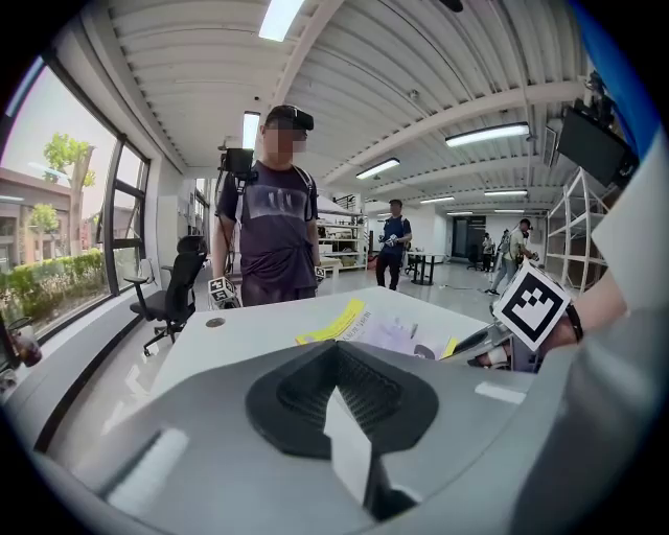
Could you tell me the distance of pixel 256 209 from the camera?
569mm

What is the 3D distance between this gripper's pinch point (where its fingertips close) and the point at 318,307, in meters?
0.43

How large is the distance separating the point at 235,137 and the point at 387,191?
4.42 meters

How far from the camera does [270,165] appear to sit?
1.911ft

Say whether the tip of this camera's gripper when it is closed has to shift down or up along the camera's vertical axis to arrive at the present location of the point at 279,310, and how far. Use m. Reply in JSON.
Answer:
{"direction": "down", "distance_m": 0.098}

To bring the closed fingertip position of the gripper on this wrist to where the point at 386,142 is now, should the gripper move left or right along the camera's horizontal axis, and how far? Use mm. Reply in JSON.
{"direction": "right", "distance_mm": 944}

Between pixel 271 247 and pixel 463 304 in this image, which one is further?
pixel 463 304

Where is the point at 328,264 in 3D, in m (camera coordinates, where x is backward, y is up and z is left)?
(-1.762, -0.005, 0.047)

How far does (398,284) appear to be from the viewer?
3.48 m

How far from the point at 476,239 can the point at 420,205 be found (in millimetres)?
2683

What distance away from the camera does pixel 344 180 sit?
173.46 inches

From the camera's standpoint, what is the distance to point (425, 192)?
4836 mm

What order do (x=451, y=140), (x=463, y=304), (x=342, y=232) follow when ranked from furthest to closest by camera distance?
1. (x=342, y=232)
2. (x=463, y=304)
3. (x=451, y=140)

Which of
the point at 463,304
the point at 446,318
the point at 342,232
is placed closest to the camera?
the point at 446,318

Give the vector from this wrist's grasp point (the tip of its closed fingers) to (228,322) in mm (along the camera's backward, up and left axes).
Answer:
(-277, -113, 307)

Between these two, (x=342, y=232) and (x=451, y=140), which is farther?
(x=342, y=232)

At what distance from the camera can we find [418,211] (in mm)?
5479

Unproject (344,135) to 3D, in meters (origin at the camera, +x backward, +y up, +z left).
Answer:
(-2.320, 2.290, -0.204)

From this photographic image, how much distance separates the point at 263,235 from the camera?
57.9 centimetres

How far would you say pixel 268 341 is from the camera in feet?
1.08

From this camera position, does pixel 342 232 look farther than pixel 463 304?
Yes

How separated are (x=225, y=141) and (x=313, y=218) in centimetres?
259.8

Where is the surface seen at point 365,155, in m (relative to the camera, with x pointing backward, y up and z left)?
(-2.802, 2.237, -0.661)

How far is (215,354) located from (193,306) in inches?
59.21

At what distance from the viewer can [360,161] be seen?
2.97 m

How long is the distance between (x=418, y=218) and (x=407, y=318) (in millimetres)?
6225

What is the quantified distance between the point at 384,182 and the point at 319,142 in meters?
2.69
